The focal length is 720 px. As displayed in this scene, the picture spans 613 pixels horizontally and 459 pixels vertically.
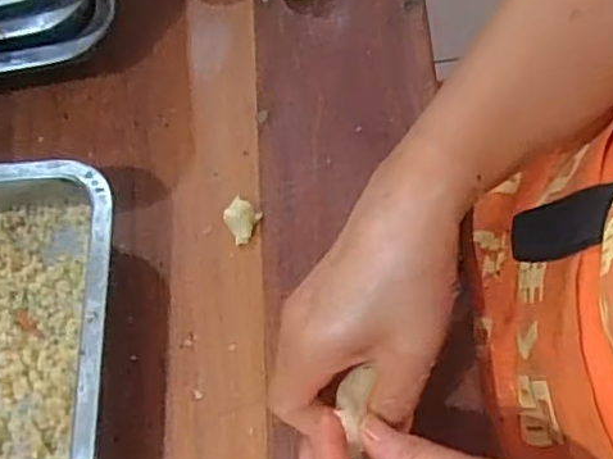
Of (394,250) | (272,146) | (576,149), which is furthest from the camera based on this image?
(272,146)

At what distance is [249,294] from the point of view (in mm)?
442

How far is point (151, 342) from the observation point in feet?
1.44

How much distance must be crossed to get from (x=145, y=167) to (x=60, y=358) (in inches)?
5.38

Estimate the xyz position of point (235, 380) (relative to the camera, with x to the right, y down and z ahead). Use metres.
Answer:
(-0.041, 0.088, 0.422)

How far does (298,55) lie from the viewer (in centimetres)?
49.9

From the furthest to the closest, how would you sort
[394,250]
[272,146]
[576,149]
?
[272,146] > [576,149] > [394,250]

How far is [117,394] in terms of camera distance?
0.42 metres

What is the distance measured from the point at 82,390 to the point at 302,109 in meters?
0.23

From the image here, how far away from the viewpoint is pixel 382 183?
0.33m

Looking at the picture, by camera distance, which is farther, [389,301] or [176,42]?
[176,42]

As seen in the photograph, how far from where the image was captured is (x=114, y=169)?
0.48 metres

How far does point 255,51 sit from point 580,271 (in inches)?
10.49

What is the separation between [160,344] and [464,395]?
181mm

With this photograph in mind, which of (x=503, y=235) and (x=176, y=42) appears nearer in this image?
(x=503, y=235)

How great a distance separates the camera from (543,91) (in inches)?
13.41

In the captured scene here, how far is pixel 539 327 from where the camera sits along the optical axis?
39.0cm

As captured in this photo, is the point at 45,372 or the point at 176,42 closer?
the point at 45,372

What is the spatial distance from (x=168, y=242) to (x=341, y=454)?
19.8 cm

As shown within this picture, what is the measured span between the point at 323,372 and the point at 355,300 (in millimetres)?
37

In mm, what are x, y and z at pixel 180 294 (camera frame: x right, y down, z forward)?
(-78, 40, 446)

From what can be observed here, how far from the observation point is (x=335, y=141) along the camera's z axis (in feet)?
1.55

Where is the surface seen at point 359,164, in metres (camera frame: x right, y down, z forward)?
(0.035, -0.042, 0.466)
